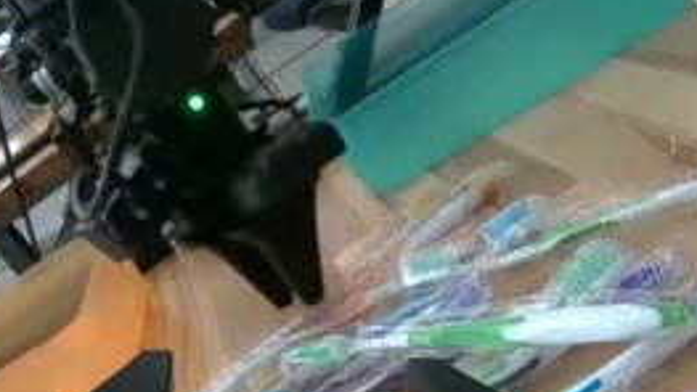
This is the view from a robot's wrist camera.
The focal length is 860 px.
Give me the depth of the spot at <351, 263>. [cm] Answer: It's about 52.0 cm away.
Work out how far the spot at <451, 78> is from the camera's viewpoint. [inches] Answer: It's about 22.3 in away.
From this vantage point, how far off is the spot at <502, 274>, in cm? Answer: It's about 42.9 cm away.
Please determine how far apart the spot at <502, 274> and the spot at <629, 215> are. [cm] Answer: roughly 6.2 cm
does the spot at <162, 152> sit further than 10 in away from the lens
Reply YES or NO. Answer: YES
